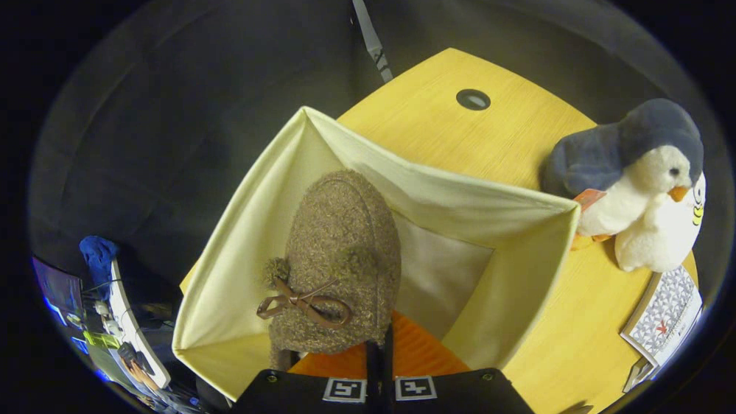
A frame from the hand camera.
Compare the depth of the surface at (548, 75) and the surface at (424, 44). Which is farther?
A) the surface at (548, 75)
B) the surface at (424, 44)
B
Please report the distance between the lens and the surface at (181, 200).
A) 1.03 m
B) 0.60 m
B
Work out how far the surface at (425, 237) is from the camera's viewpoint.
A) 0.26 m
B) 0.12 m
A
